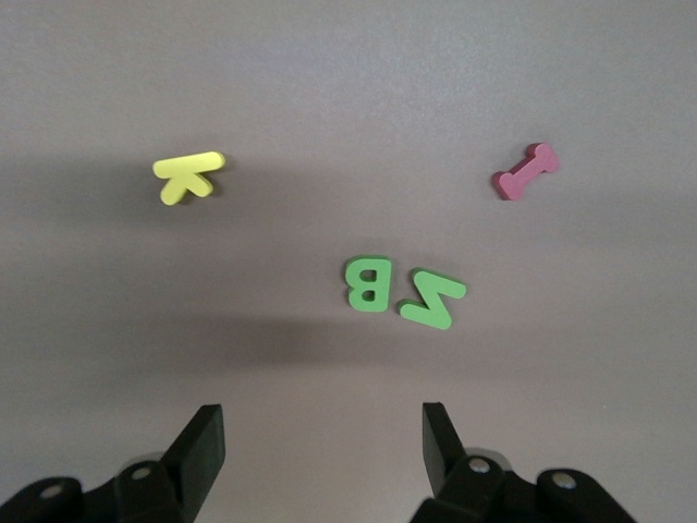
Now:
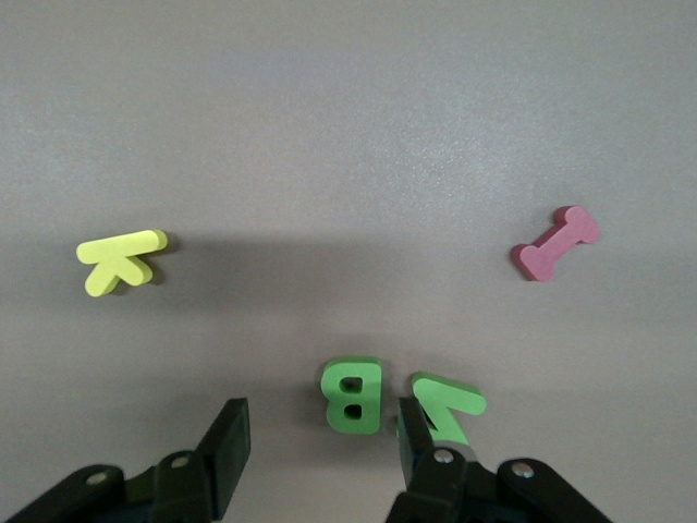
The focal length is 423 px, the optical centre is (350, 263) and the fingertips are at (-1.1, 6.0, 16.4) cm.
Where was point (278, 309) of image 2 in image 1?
[312, 218]
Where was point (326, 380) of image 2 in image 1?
[349, 272]
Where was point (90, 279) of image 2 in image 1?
[165, 191]
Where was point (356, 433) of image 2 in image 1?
[370, 311]
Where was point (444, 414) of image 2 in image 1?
[435, 297]
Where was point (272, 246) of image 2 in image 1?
[309, 167]
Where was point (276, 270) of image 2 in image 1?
[311, 187]
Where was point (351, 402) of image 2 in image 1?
[367, 288]
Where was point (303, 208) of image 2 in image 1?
[334, 137]
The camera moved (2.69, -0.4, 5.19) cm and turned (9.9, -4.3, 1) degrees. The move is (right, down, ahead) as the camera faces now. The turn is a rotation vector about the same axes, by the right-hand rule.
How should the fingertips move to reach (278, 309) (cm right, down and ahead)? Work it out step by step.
Match in image 1: (312, 218)
Lens distortion: small
Without the rotation = (312, 218) rotated by (-9.9, 4.3, -1) degrees = (344, 292)
Parallax in x = 344 - 278 = 66 px
Pixels from centre = 344 - 350 = -6 px
Depth = (focal length * move right - pixels from centre * move ahead) / parallax = (423 * 2.69 - (-6) * 5.19) / 66 = (1137.87 - (-31.14)) / 66 = 1169.01 / 66 = 17.7 cm
Right of the camera = (x - centre x) * depth / focal length = (278 - 350) * 17.7 / 423 = -3.0 cm
Down from the camera = (y - centre y) * depth / focal length = (309 - 263) * 17.7 / 423 = 1.9 cm
From the fingertips = (right, down, depth) - fingertips = (-3.0, 1.9, 17.7) - (-1.1, 6.0, 16.4) = (-1.9, -4.1, 1.3) cm
If I closed now, would that point be between the fingertips? no
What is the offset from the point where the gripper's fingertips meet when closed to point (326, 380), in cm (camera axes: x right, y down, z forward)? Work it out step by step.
Match in image 1: (349, 272)
Lens distortion: small
Without the rotation = (349, 272) rotated by (-9.9, 4.3, -1) degrees = (382, 346)
Parallax in x = 382 - 326 = 56 px
Pixels from centre = 382 - 350 = 32 px
Depth = (focal length * move right - pixels from centre * move ahead) / parallax = (423 * 2.69 - 32 * 5.19) / 56 = (1137.87 - 166.08) / 56 = 971.79 / 56 = 17.4 cm
Right of the camera = (x - centre x) * depth / focal length = (326 - 350) * 17.4 / 423 = -1.0 cm
Down from the camera = (y - centre y) * depth / focal length = (380 - 263) * 17.4 / 423 = 4.8 cm
From the fingertips = (right, down, depth) - fingertips = (-1.0, 4.8, 17.4) - (-1.1, 6.0, 16.4) = (0.1, -1.2, 1.0) cm
If I closed now, would that point be between the fingertips? maybe
